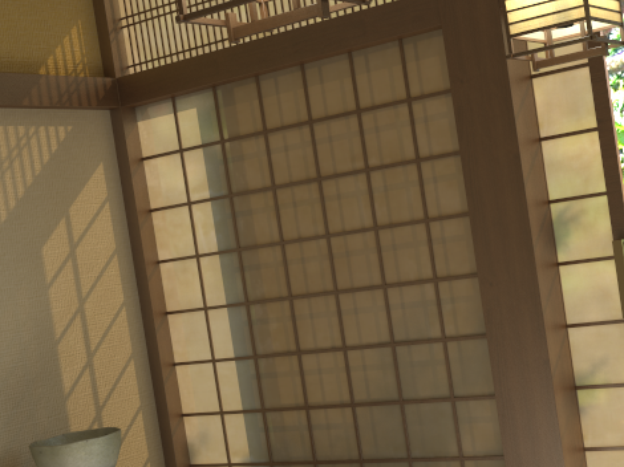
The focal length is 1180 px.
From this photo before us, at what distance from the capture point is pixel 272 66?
5.14 metres

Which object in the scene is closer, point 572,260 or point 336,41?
point 572,260

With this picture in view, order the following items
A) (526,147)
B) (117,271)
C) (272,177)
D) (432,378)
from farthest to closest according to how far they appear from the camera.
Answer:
1. (117,271)
2. (272,177)
3. (432,378)
4. (526,147)

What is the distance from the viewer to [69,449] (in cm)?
461

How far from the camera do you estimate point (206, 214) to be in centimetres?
555

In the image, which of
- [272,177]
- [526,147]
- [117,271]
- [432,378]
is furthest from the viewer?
[117,271]

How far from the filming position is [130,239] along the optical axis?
5.72 metres

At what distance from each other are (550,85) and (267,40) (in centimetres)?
128

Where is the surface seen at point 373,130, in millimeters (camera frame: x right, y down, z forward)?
(261, -431, 4962)

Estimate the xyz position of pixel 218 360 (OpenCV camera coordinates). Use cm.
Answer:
(-44, 60, 557)

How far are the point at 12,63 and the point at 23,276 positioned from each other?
0.94 m

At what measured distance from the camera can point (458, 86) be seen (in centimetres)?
460

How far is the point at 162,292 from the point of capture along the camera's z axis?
575 centimetres

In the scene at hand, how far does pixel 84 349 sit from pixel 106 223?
2.01 feet

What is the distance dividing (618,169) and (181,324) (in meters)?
2.30

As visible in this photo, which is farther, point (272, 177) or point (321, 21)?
point (272, 177)

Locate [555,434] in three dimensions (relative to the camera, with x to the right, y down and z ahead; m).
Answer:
(0.94, 0.78, 4.46)

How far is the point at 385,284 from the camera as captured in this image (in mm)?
4985

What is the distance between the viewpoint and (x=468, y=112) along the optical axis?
4.58 metres

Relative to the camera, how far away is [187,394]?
5718 millimetres

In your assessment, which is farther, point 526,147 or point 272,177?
point 272,177

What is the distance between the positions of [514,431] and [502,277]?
2.01 feet

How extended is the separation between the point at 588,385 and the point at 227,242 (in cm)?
183
